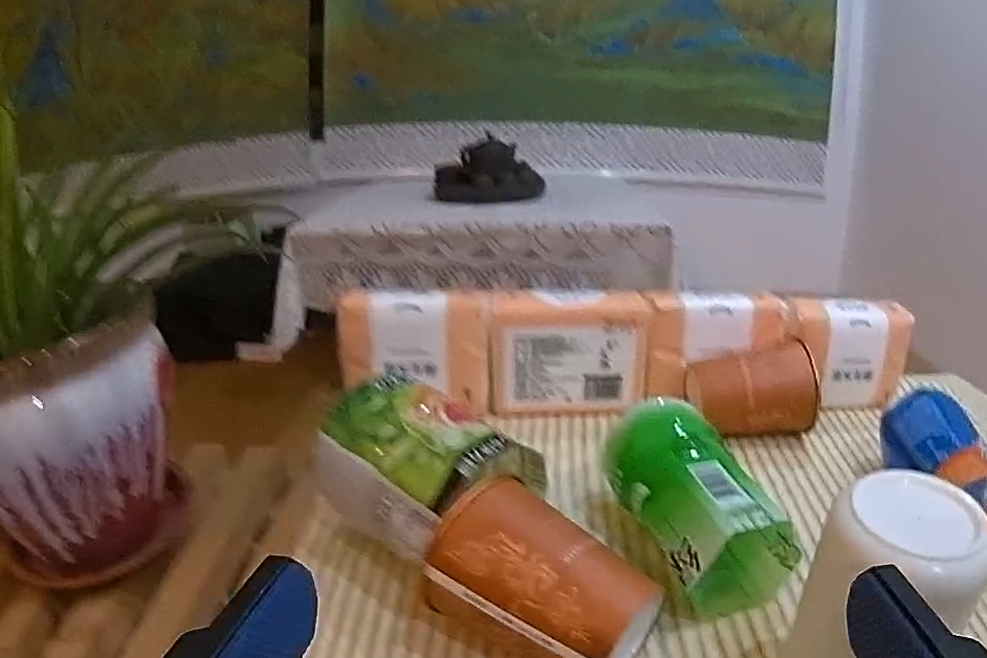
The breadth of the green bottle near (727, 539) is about 5.5cm.
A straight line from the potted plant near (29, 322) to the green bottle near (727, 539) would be 37.2cm long.
